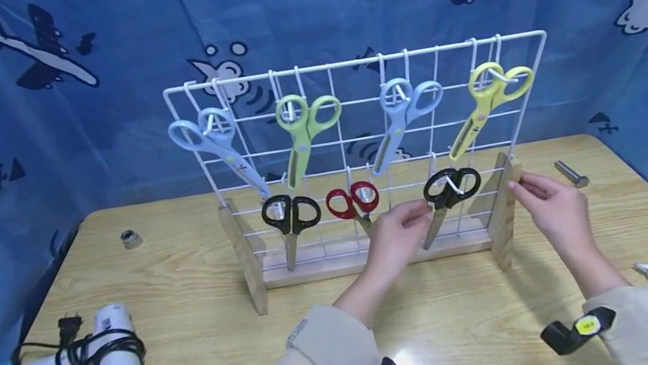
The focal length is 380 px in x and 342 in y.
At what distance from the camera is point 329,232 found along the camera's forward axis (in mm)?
664

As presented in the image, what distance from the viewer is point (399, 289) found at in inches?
22.22

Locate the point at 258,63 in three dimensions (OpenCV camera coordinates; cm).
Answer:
(-9.6, -19.2, 54.6)

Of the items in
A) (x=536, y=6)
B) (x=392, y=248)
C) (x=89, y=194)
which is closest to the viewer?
(x=392, y=248)

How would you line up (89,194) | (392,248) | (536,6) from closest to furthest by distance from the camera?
(392,248) → (536,6) → (89,194)

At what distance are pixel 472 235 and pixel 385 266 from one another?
213mm

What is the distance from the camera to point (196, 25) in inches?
19.22

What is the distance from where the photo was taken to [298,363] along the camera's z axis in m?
0.380

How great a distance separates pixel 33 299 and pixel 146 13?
0.498m

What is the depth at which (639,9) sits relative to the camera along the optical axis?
1.586ft

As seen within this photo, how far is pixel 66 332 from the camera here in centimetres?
57.1

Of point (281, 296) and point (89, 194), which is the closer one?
point (281, 296)

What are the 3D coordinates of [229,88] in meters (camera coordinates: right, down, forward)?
(-0.142, -0.158, 0.568)

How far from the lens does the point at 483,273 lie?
0.552 meters

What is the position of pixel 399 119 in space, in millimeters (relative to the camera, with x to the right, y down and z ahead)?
(75, -69, 367)

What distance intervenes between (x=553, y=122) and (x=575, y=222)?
37.4 cm

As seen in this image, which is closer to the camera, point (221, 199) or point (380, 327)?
point (221, 199)

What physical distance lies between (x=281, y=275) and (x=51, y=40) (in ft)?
1.539

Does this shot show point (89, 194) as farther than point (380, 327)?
Yes

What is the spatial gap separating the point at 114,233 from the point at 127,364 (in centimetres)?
28.7

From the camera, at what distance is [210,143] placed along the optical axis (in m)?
0.370

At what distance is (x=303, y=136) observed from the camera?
1.217ft

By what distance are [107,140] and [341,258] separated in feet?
1.390
